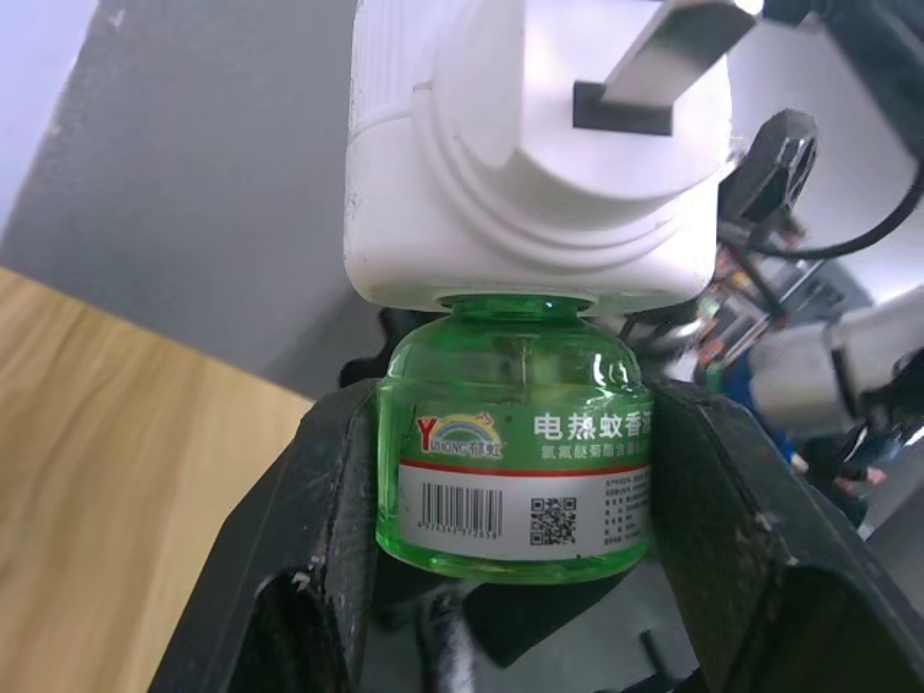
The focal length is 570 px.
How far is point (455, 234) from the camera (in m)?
0.074
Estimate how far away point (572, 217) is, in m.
0.068
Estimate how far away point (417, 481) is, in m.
0.081
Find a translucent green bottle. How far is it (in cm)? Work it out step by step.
Pixel: (514, 407)
Endpoints: (380, 435), (649, 442)
Size in pixels = √((649 - 380)² + (442 - 435)²) = 269 px
True size ≈ 4.0 cm
Depth = focal length · true size / size in pixels = 570 · 4.0 / 269 = 8.5 cm
